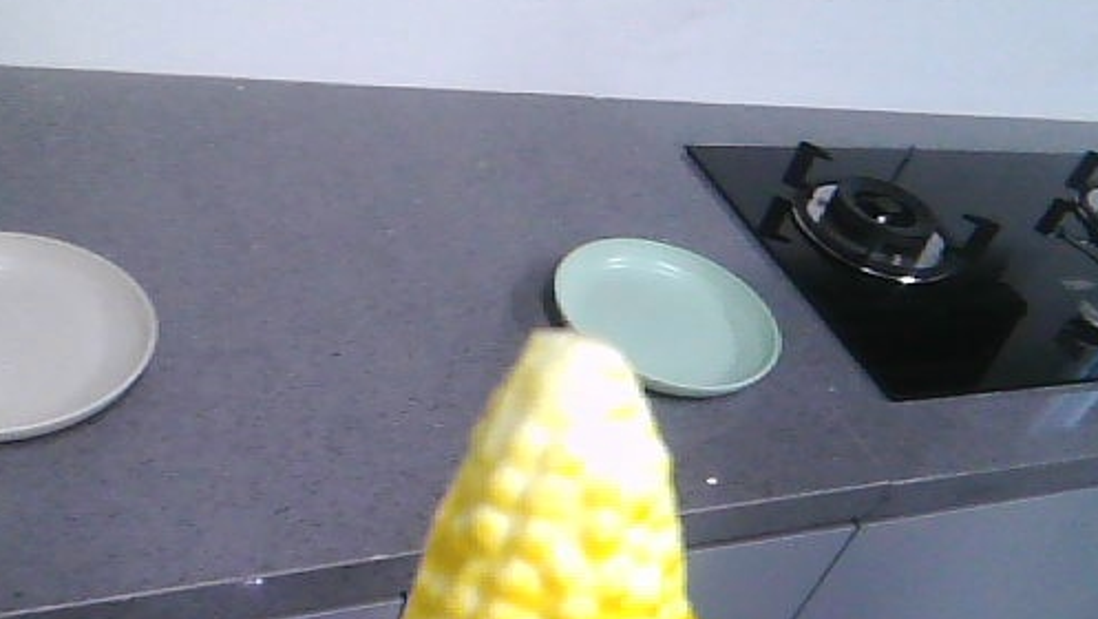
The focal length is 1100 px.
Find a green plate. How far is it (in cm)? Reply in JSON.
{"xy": [685, 319], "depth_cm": 96.1}
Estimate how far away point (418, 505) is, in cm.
72.9
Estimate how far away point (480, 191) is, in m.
1.036
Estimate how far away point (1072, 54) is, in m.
1.487
